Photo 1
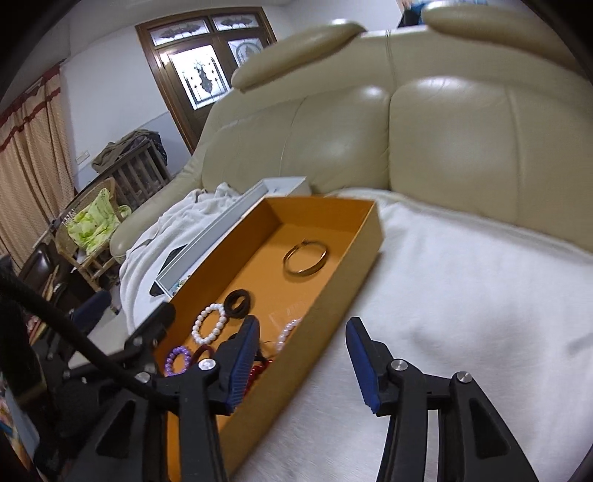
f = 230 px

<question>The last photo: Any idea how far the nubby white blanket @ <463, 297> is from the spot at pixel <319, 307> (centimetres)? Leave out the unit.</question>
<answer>15.3</answer>
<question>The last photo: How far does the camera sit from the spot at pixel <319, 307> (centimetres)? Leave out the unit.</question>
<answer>19.1</answer>
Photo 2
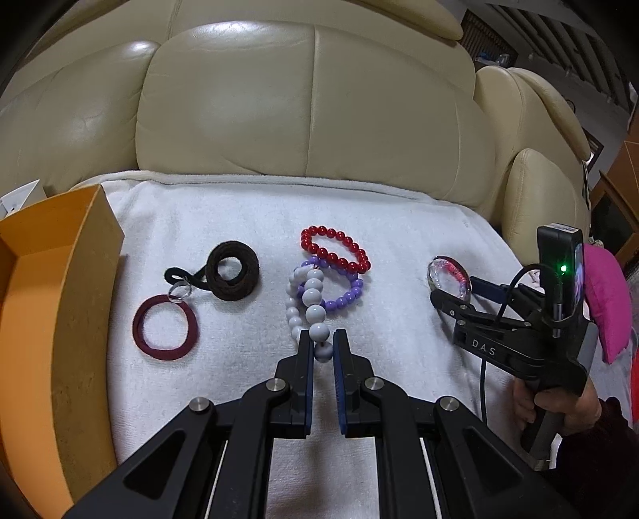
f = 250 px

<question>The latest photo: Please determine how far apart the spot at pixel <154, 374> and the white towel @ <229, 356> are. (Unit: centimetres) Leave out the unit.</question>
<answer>5.4</answer>
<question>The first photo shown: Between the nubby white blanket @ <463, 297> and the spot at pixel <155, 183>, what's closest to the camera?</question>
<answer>nubby white blanket @ <463, 297></answer>
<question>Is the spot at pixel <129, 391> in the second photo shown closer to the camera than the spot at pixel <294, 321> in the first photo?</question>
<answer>Yep</answer>
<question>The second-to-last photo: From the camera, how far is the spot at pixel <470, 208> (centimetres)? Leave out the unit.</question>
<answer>26.8</answer>
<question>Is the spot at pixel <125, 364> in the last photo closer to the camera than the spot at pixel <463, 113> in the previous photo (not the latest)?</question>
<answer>Yep</answer>
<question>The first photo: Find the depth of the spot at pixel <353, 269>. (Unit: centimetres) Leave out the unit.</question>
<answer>22.4</answer>
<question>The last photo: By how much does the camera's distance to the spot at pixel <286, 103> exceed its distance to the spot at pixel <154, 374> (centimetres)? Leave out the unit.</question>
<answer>11.7</answer>
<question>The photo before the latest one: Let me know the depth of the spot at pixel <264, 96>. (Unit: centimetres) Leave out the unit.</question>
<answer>61.1</answer>
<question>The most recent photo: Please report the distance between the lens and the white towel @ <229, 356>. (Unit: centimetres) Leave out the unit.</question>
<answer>14.4</answer>
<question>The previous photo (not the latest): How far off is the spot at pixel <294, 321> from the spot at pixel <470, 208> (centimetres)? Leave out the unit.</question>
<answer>30.2</answer>
